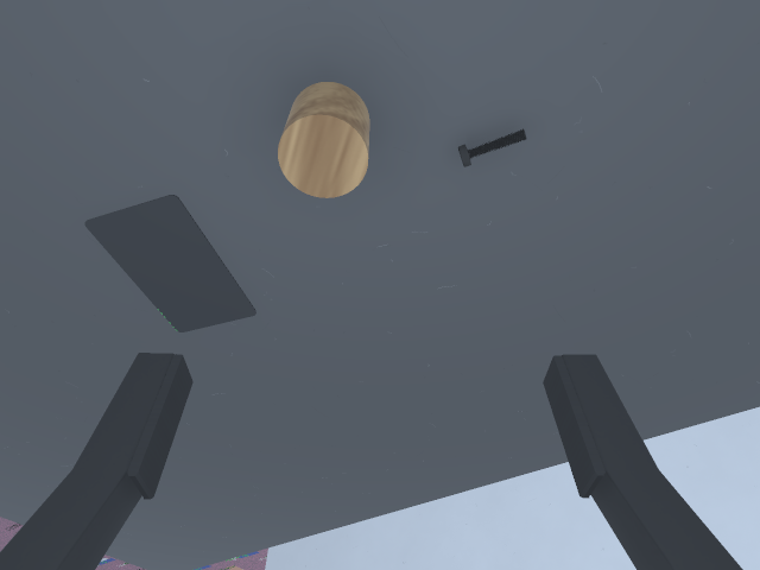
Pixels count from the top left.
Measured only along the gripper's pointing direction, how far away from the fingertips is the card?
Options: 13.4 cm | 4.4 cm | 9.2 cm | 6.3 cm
13.4 cm
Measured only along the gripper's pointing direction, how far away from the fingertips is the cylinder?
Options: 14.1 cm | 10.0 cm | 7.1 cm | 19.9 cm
10.0 cm
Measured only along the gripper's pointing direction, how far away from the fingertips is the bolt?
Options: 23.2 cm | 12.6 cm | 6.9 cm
12.6 cm
